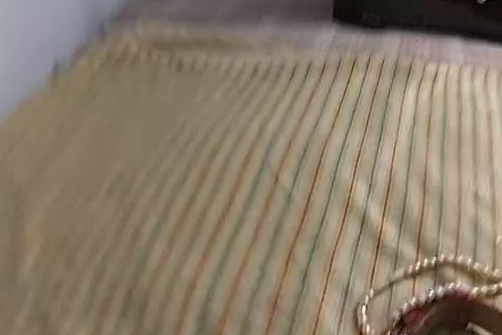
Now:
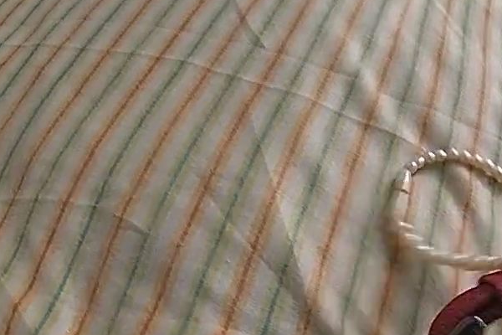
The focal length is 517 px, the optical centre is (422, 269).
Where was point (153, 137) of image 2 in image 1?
[231, 276]
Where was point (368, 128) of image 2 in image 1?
[379, 250]
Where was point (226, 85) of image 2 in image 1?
[275, 231]
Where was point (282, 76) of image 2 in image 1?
[313, 220]
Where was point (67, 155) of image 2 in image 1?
[172, 293]
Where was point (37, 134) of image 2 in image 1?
[145, 279]
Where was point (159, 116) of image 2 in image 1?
[232, 260]
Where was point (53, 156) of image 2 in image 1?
[162, 294]
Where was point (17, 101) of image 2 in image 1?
[123, 256]
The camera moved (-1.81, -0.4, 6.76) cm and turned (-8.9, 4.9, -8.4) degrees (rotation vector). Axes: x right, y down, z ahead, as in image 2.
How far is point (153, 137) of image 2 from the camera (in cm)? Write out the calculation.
Same point in image 1: (231, 276)
Lens distortion: too large to triangulate
Estimated depth ≈ 13.2 cm
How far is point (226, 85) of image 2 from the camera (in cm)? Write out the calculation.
Same point in image 1: (275, 231)
Lens distortion: too large to triangulate
Estimated depth ≈ 14.8 cm
